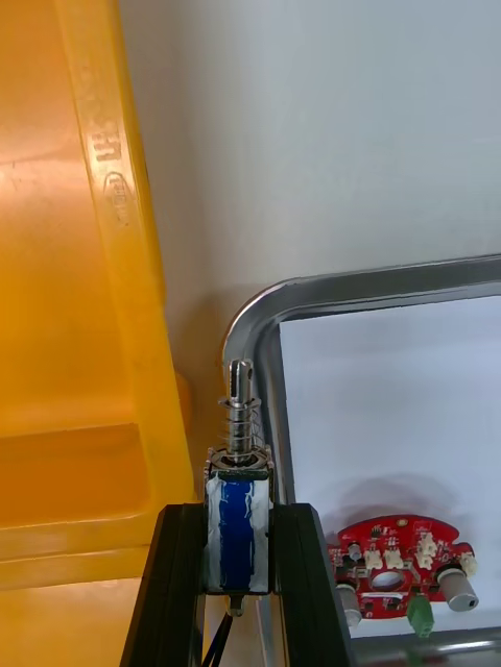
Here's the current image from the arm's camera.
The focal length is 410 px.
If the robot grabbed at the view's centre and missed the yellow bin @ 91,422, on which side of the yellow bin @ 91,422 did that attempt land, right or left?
Right.

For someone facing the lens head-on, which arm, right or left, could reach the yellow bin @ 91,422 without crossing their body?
Right.

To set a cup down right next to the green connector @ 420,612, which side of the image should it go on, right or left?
Right.

